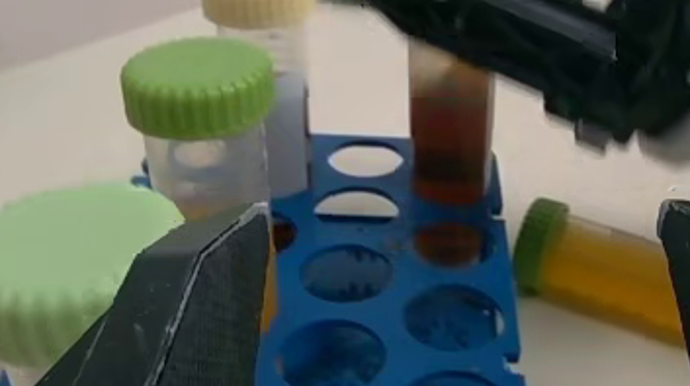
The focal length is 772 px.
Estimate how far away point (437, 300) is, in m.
0.22
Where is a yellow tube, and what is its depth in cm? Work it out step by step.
Location: (610, 279)
Endpoints: (592, 316), (621, 231)
Span in the image = sqrt((621 - 592)^2 + (316 - 231)^2) = 90 px
True span ≈ 3.3 cm
Depth = focal length * true span / span in the image = 772 * 3.3 / 90 = 28.3 cm
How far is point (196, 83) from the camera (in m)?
0.17
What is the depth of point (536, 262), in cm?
28.1
